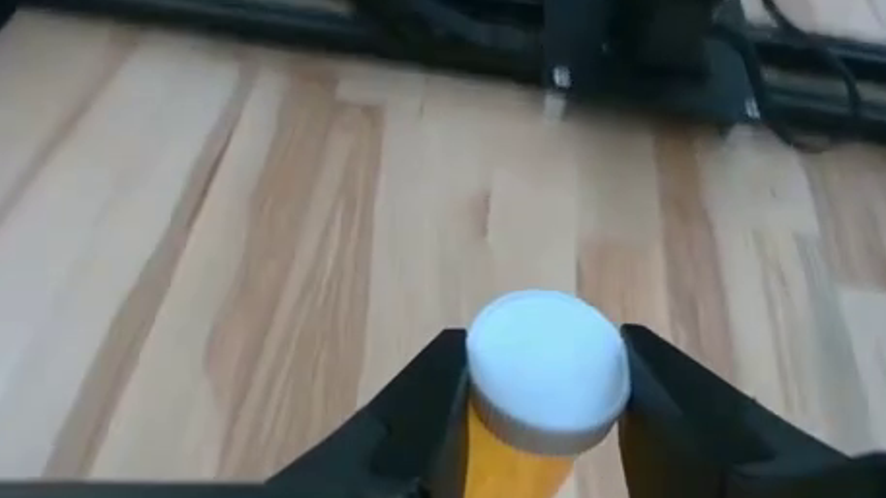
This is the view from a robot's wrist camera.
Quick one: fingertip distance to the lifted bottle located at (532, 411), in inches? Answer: 0.8 inches
